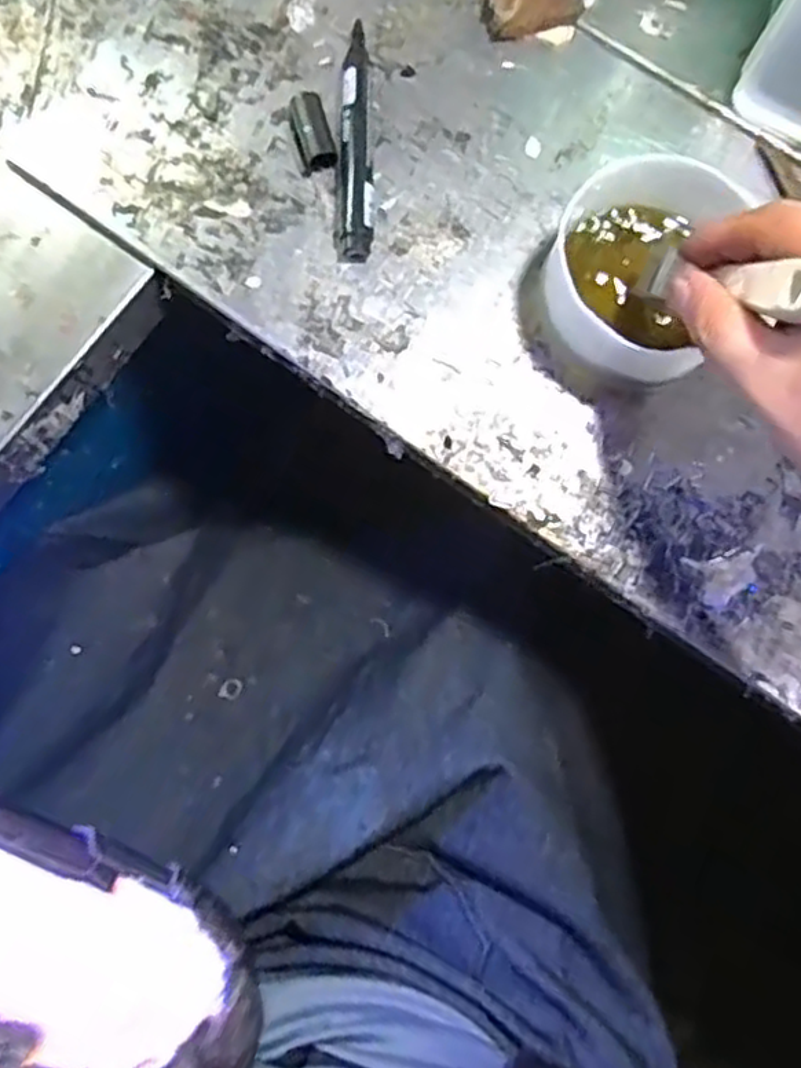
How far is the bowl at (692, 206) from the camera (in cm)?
39.0
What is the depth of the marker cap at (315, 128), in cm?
42.6
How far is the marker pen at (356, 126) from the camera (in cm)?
42.4
